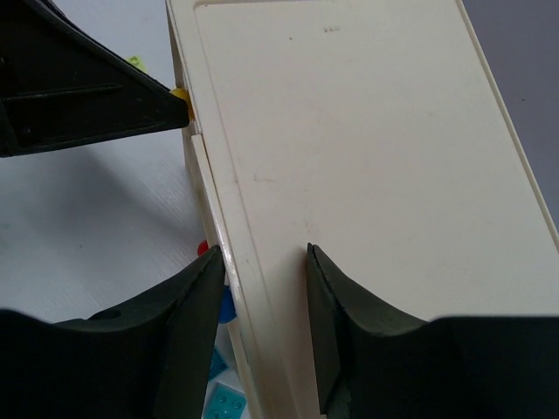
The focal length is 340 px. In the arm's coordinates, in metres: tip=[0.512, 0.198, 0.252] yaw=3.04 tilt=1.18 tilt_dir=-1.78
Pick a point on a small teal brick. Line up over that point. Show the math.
Small teal brick: at (225, 405)
Where the gripper would land: (265, 252)
Error right in the image ≈ 0.007 m, ignoring height (the point only appears left of the landing spot because of the viewpoint)
Error up in the image ≈ -0.112 m
Image right, in the arm's axes = (cos(yaw), sin(yaw)) = (cos(3.04), sin(3.04)) = (-0.995, 0.101)
Image up, in the arm's axes = (-sin(yaw), cos(yaw)) = (-0.101, -0.995)
Move = error right * image right + error up * image up = 0.007 * (-0.995, 0.101) + (-0.112) * (-0.101, -0.995) = (0.004, 0.112) m
New position = tip + move = (0.512, 0.198) + (0.004, 0.112) = (0.516, 0.310) m
Length of the move = sqrt(0.004^2 + 0.112^2) = 0.112 m
Lined up to begin with (within 0.02 m)? 0.112 >= 0.02, so no
